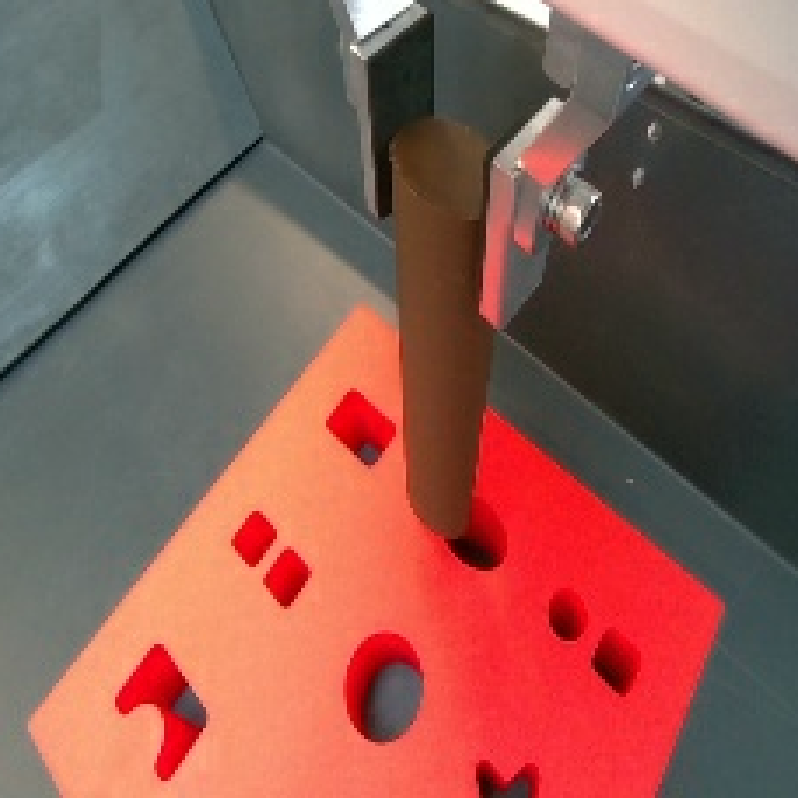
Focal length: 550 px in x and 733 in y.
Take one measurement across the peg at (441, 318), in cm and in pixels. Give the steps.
Actual size ≈ 15.3 cm
Edges: (438, 120), (446, 537)
Apparent size = √((446 − 438)² + (537 − 120)²) = 417 px
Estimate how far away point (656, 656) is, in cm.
24.1
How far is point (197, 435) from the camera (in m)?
0.365
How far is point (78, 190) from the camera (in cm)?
42.2
